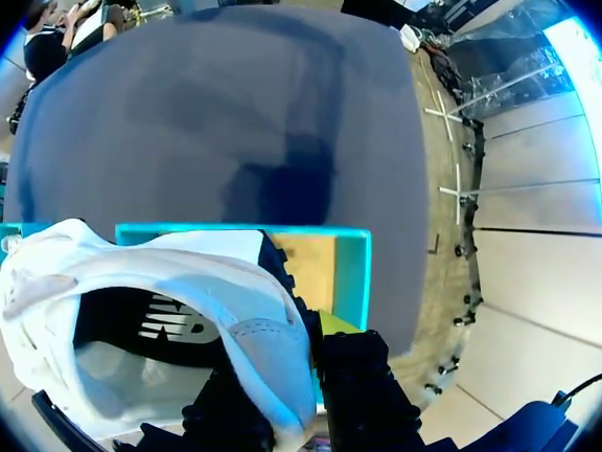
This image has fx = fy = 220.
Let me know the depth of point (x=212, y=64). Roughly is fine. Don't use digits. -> three hundred eighty-four millimetres
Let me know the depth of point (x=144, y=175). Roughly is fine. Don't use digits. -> three hundred seventy-one millimetres
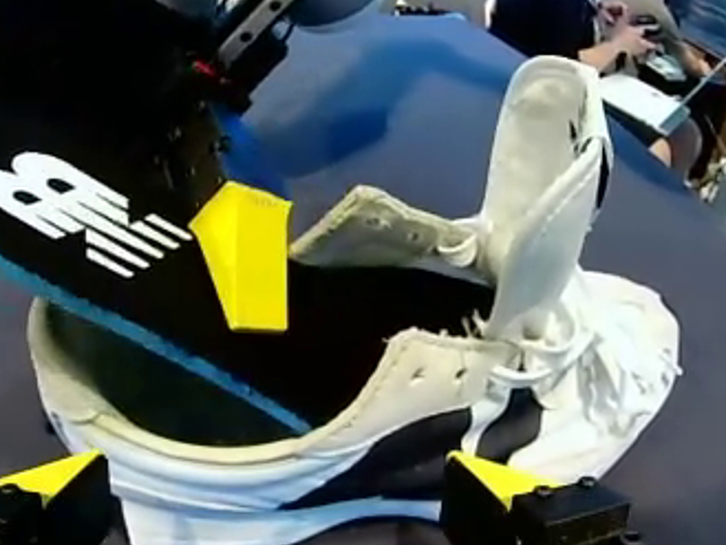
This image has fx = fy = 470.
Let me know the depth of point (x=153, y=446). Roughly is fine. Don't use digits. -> one hundred twenty millimetres
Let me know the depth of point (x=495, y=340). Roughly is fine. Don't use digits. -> one hundred thirty-four millimetres
